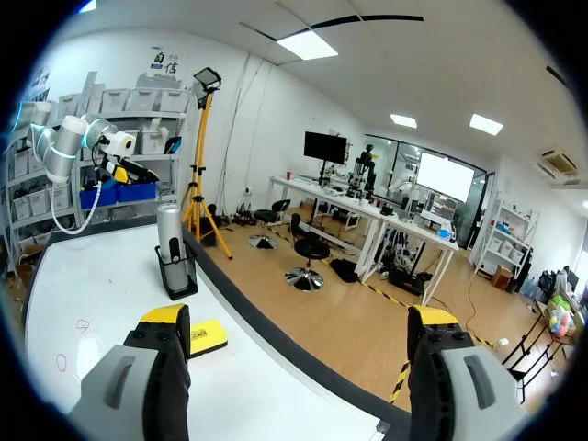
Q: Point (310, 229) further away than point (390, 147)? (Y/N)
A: N
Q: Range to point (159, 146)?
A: Roughly 1.40m
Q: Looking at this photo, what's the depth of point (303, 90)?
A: Roughly 3.05m
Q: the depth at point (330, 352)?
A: Roughly 1.06m
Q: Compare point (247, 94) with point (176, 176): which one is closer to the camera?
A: Point (176, 176)
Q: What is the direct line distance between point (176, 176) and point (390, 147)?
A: Roughly 5.37m
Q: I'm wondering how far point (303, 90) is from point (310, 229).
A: Roughly 2.64m
